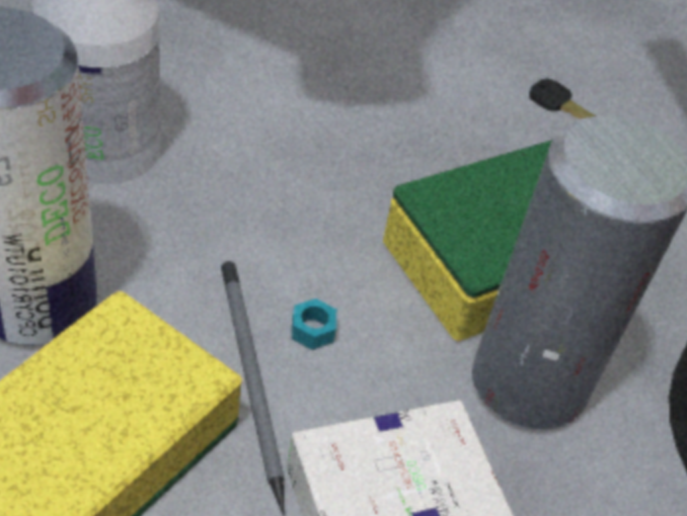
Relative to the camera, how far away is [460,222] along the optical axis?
1.624 feet

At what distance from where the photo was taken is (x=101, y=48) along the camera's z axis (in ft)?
1.571

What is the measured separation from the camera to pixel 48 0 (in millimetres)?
479

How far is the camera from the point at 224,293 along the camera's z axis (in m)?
0.497

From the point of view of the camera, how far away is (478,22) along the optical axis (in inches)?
26.17

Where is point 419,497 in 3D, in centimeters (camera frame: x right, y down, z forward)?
(2.9, 9.0, 40.5)

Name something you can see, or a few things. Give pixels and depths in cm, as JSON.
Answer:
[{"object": "bottle", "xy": [107, 44], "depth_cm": 47.8}, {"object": "pen", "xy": [253, 382], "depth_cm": 45.7}, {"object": "sponge", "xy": [81, 439], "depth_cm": 39.7}]

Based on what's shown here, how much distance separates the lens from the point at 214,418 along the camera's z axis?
1.386 feet

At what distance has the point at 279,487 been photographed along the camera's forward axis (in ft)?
1.395

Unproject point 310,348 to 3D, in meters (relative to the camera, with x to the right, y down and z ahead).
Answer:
(-0.014, 0.040, 0.480)

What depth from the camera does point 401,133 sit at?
588mm
